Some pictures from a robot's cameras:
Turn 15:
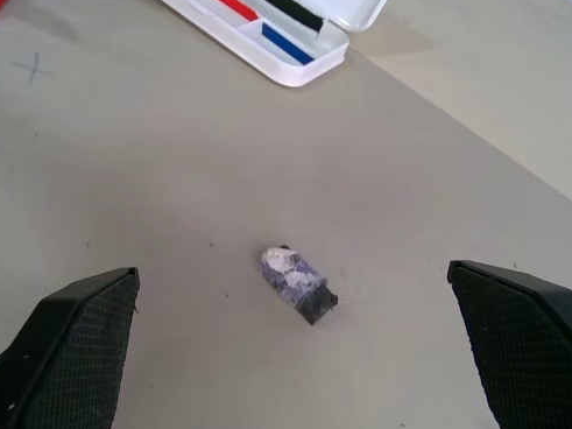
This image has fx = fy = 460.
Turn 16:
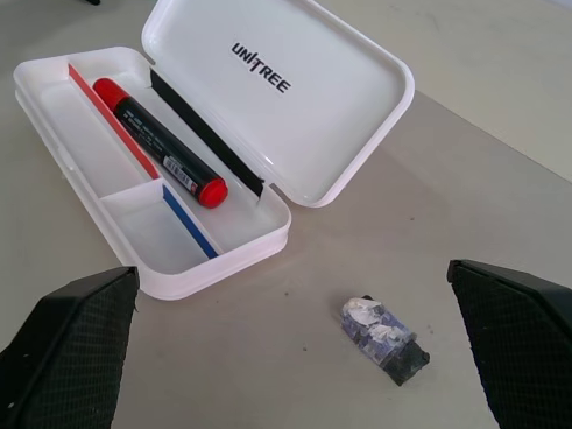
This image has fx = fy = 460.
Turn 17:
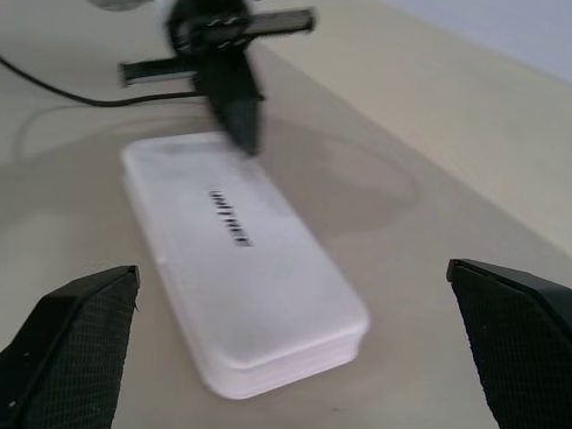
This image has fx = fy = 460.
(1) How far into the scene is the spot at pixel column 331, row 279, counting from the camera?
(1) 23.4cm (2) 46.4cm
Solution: 1
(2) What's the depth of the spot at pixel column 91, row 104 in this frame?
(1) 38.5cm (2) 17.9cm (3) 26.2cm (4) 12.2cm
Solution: 1
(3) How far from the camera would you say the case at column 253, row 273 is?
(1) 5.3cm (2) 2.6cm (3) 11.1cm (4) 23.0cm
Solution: 4
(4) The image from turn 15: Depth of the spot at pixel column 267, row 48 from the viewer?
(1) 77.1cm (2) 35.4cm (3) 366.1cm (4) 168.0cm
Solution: 2
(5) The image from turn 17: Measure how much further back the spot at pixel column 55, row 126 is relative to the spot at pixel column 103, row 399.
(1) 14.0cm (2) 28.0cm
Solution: 2
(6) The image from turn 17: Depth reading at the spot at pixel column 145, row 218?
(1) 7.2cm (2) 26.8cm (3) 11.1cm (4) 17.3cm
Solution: 2
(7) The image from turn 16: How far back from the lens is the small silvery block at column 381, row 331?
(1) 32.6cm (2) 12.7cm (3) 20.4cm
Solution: 3
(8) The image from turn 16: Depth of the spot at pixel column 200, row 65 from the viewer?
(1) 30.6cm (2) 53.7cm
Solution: 1
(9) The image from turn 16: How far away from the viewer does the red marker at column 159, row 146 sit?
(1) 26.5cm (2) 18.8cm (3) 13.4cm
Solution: 1
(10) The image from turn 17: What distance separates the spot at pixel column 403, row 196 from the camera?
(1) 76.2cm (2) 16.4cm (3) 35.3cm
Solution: 3
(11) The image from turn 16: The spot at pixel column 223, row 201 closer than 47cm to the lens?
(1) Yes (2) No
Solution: 1
